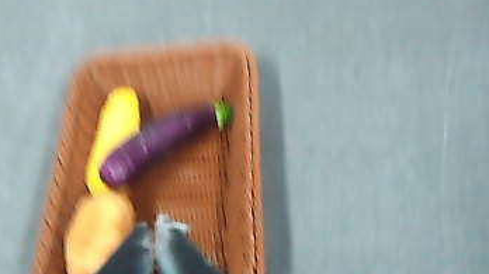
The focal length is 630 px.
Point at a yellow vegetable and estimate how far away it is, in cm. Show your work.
Location: (103, 219)
Opposite edges: (64, 264), (124, 194)
Size in pixels = sqrt((124 - 64)**2 + (264 - 194)**2) = 92 px
Actual size ~ 7.7 cm
Depth = focal length * actual size / size in pixels = 630 * 7.7 / 92 = 52.7 cm
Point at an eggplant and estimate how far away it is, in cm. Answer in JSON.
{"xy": [166, 132], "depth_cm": 57.9}
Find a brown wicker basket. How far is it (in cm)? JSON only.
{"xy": [205, 184], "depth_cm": 60.8}
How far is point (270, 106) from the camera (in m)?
0.67
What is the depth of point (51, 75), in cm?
75.1
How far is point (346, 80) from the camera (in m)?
0.67
